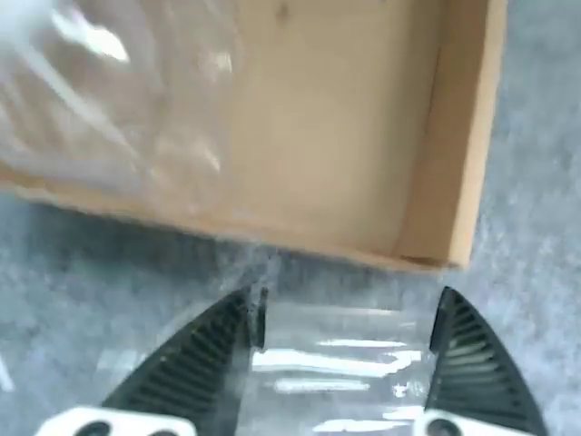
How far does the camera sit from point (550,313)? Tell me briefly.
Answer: Looks like 6.0 in.
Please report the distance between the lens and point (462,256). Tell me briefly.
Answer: About 4.4 in.
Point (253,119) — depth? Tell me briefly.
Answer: Looks like 6.3 in.
